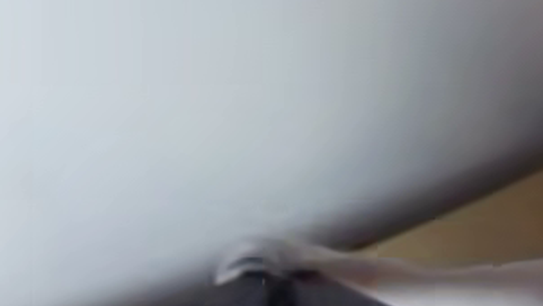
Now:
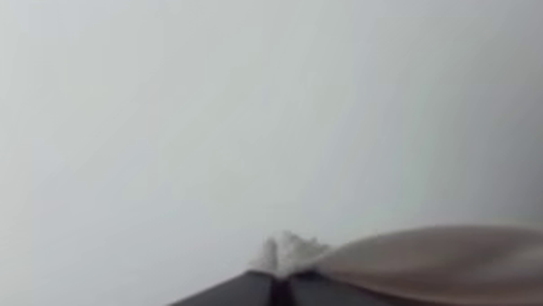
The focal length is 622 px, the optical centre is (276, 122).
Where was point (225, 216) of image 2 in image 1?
[27, 238]
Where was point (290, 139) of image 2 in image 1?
[58, 191]
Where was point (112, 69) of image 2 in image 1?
out of view
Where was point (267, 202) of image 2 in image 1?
[50, 227]
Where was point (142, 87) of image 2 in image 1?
out of view
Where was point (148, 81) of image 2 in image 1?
out of view
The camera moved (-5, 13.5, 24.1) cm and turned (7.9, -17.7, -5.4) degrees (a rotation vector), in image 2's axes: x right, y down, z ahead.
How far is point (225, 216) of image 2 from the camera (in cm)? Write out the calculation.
Match in image 1: (27, 238)
Lens distortion: too large to triangulate
Depth by eye ≈ 41.8 cm
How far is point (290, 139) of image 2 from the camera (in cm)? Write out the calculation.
Match in image 1: (58, 191)
Lens distortion: too large to triangulate
Depth by eye ≈ 39.6 cm
